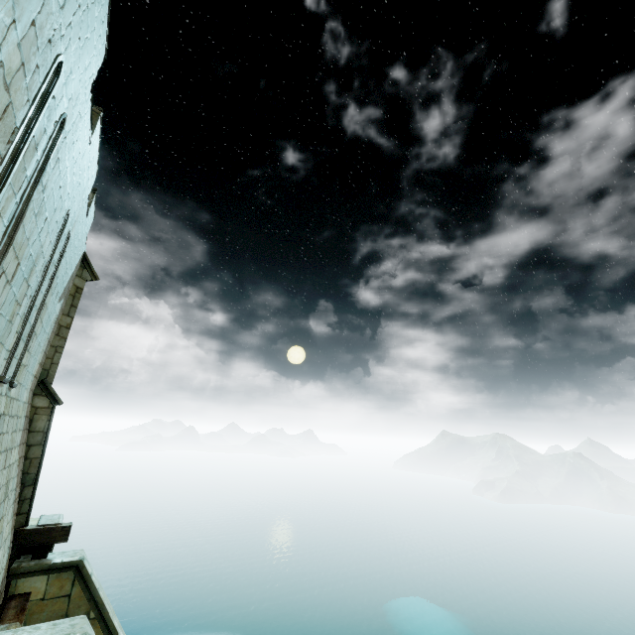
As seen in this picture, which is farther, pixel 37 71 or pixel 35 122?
pixel 35 122

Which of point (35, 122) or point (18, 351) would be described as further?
point (18, 351)

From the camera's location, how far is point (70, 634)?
19.4ft

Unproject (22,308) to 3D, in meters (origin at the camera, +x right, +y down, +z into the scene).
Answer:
(-5.15, -0.16, 5.54)

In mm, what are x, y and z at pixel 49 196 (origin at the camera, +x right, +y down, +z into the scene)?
(-4382, -1968, 5184)

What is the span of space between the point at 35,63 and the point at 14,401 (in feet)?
22.2

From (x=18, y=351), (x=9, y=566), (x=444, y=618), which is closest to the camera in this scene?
(x=18, y=351)

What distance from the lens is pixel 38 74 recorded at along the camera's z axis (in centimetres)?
349

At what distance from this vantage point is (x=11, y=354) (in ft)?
18.7

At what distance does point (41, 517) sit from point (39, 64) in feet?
40.4

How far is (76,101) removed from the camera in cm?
511

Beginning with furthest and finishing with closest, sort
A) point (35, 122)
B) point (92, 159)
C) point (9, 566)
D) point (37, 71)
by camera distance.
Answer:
point (9, 566), point (92, 159), point (35, 122), point (37, 71)

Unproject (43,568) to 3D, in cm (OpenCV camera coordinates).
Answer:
(-757, 691, 876)

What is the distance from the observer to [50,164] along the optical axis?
187 inches

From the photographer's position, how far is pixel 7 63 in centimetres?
280

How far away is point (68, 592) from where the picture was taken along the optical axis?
899cm

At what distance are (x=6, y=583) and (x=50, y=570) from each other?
1001mm

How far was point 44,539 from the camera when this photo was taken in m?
9.05

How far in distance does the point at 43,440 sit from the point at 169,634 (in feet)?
333

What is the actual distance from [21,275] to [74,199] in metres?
3.01

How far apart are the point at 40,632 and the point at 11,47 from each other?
9.15 meters

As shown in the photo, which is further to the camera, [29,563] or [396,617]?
[396,617]

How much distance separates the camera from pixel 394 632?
75.6m
